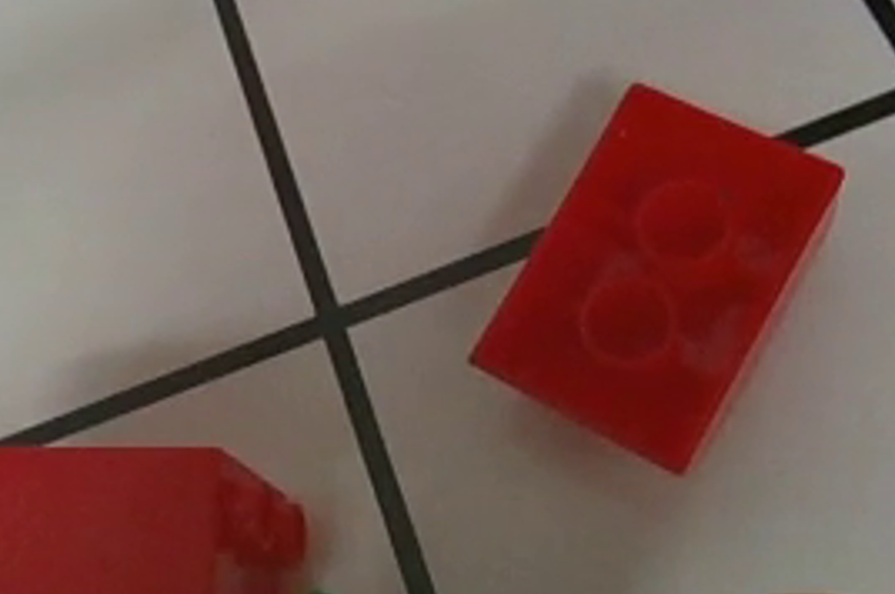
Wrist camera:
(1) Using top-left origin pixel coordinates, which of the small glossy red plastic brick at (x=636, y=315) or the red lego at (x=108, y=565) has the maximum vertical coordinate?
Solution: The red lego
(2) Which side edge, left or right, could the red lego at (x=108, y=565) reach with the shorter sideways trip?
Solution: Left
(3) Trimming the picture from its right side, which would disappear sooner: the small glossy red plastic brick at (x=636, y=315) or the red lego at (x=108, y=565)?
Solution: The small glossy red plastic brick
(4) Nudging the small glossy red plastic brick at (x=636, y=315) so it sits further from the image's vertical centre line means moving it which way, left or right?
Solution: Right
